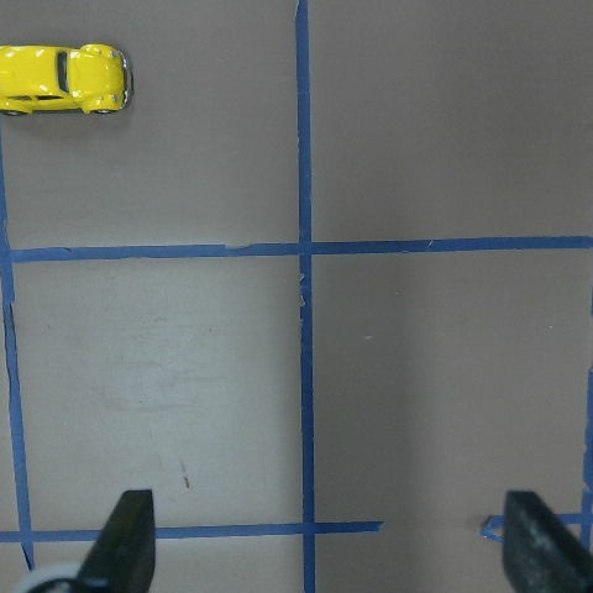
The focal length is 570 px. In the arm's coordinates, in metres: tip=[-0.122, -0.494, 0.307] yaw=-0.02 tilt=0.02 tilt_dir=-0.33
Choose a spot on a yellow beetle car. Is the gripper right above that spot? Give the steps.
Yellow beetle car: at (20, 79)
Where the gripper would land: (288, 325)
Gap right in the picture ≈ -0.195 m
Gap up in the picture ≈ 0.189 m
Picture right, in the arm's axes = (cos(yaw), sin(yaw)) = (cos(-0.02), sin(-0.02)) = (1.000, -0.020)
Picture up, in the arm's axes = (-sin(yaw), cos(yaw)) = (0.020, 1.000)
Move = gap right × picture right + gap up × picture up = -0.195 × (1.000, -0.020) + 0.189 × (0.020, 1.000) = (-0.191, 0.193) m
Target = tip + move = (-0.122, -0.494) + (-0.191, 0.193) = (-0.313, -0.301) m
Distance to move = √((-0.191)² + 0.193²) = 0.272 m
Lined up (within 0.02 m)? 0.272 ≥ 0.02, so no
